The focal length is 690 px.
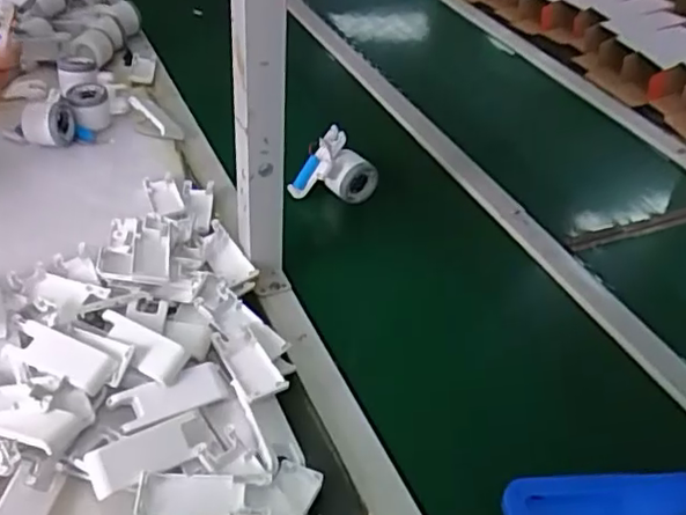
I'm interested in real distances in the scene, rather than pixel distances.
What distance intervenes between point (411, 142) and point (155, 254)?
0.45 meters

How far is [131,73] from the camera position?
1.13m

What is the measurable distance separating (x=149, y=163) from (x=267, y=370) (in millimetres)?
423

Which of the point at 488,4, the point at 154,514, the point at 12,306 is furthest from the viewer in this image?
the point at 488,4

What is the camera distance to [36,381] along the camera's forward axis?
59.1cm

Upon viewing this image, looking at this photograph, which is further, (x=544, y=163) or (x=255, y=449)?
(x=544, y=163)

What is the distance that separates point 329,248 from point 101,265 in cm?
39.5

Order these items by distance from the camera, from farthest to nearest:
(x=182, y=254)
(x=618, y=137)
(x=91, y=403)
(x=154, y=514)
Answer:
(x=618, y=137), (x=182, y=254), (x=91, y=403), (x=154, y=514)

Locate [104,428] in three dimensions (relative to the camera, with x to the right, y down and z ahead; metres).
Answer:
(-0.204, 0.146, 0.584)

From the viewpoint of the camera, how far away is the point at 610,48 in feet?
4.20

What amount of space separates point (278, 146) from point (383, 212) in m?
0.38

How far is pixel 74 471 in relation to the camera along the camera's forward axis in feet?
1.86

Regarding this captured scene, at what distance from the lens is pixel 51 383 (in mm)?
591

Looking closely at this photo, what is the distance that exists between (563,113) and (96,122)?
75.2cm

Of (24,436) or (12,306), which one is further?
(12,306)

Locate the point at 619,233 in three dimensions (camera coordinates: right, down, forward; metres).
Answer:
(0.360, -0.032, 0.917)

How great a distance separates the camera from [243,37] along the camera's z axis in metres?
0.61

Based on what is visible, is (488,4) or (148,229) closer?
(148,229)

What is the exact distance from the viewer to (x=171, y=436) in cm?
58.0

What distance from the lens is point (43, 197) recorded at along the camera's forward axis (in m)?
0.85

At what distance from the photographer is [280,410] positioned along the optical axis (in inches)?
24.49

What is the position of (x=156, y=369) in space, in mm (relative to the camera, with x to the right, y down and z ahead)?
(-167, 100, 612)

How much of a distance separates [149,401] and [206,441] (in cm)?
6.1
